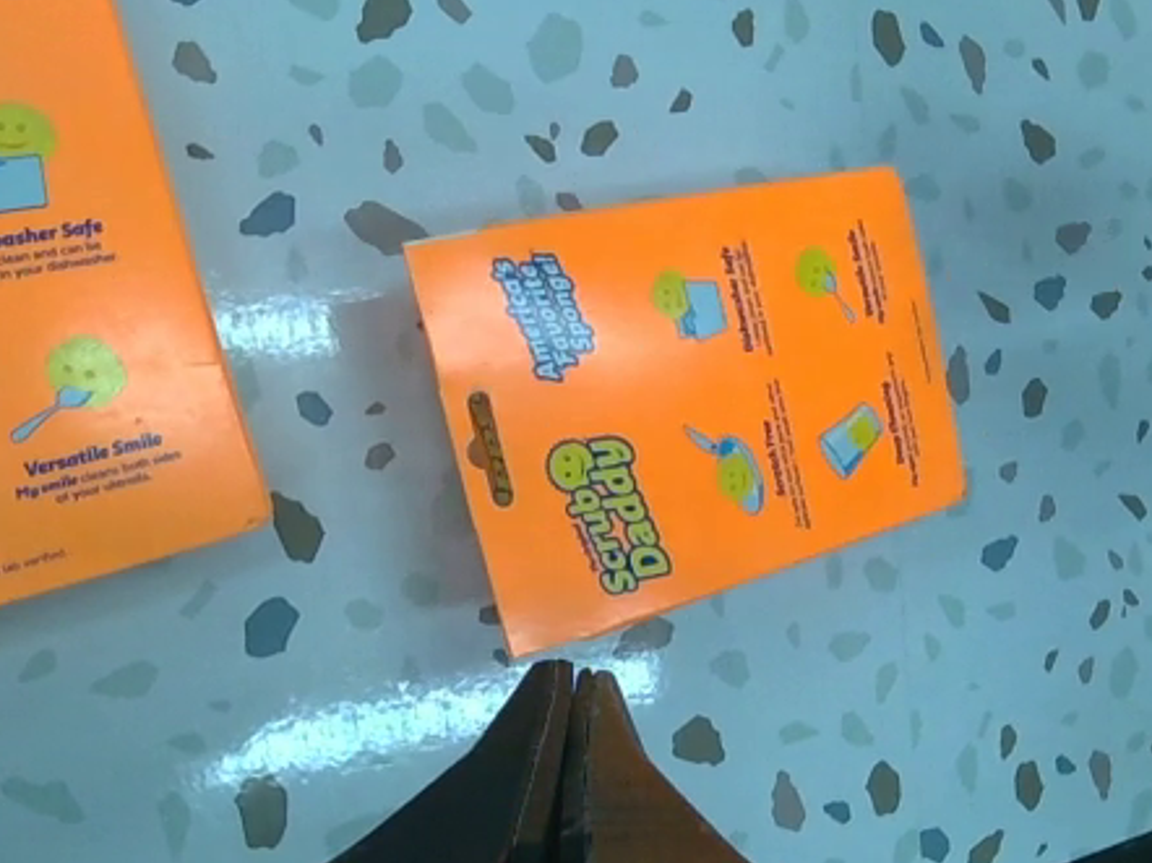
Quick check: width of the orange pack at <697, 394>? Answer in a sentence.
The real-world width of the orange pack at <697, 394> is close to 99 mm.
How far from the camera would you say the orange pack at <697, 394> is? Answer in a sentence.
From the lens, the orange pack at <697, 394> is about 262 mm away.
